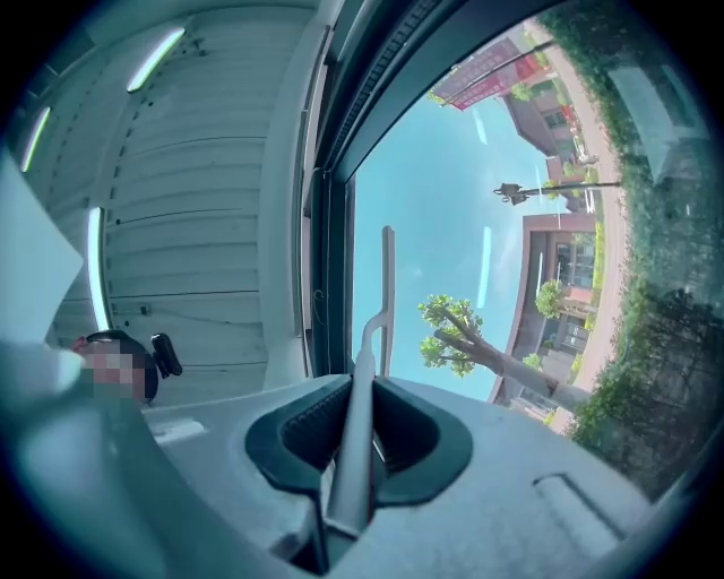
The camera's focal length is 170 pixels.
For the surface at column 334, row 276 versus the surface at column 223, row 195, closer to the camera is the surface at column 334, row 276.
Comparing the surface at column 257, row 266 with the surface at column 316, row 333, the object at greater depth is the surface at column 257, row 266.
The distance of the surface at column 334, row 276 from the surface at column 250, row 236 is about 118.0 cm.
The depth of the surface at column 264, row 223 is 112.2 cm.
The surface at column 231, row 209 is at a depth of 112.0 cm.
Between the surface at column 264, row 223 and the surface at column 257, row 266, the distance is 37.0 cm.
